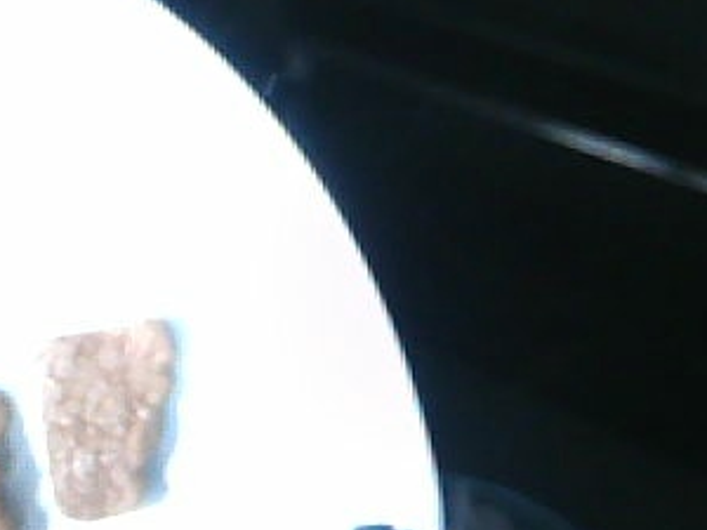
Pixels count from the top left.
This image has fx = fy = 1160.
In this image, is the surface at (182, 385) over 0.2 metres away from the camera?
no
